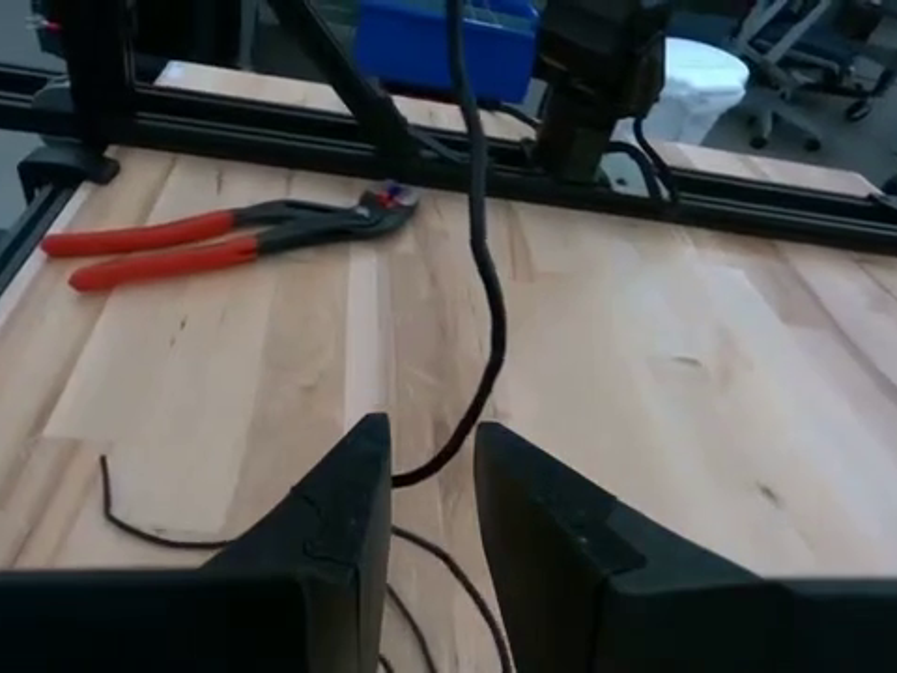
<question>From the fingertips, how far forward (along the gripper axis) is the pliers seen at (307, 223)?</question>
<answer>11.8 in</answer>
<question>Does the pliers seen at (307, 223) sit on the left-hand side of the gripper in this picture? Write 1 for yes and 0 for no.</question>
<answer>1</answer>
